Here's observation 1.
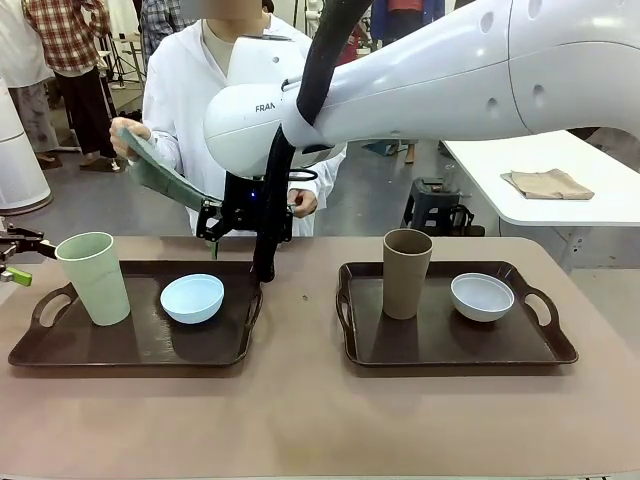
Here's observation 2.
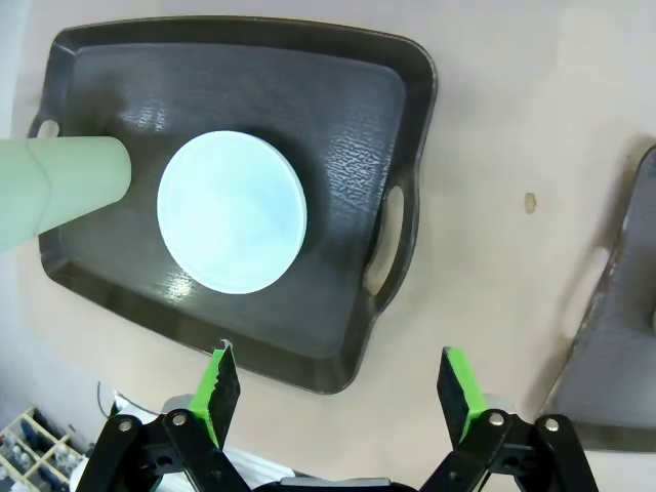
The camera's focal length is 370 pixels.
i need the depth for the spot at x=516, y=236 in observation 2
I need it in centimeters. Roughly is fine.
26 centimetres
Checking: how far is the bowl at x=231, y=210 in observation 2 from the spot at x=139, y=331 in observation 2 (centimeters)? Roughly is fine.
23 centimetres
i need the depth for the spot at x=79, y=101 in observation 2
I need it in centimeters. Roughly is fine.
31 centimetres
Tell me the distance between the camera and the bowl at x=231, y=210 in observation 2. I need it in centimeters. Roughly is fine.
25 centimetres
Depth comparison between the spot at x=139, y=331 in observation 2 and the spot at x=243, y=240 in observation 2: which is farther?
The spot at x=139, y=331 in observation 2
